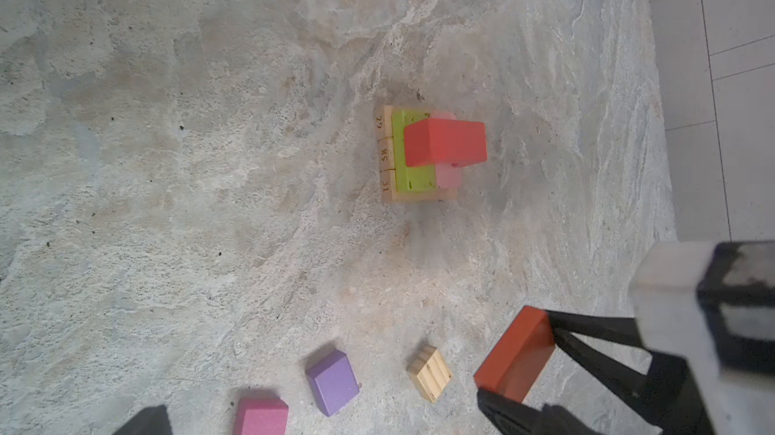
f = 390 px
With the purple cube seen at (x=332, y=377) as the goal, is the required motion of the orange block seen at (x=507, y=375) to the left or to the right in the image?

left

In the wrist camera image, which vertical direction is the magenta cube seen at (x=261, y=414) from the red block seen at (x=448, y=141)? Reply with down or up.

down

Which horizontal direction does the orange block seen at (x=507, y=375) take toward the magenta cube seen at (x=261, y=414) in this image, right or left?

left

In terms of the image's left and right, which way does the red block seen at (x=448, y=141) go to reach the magenta cube seen at (x=261, y=414)?

left

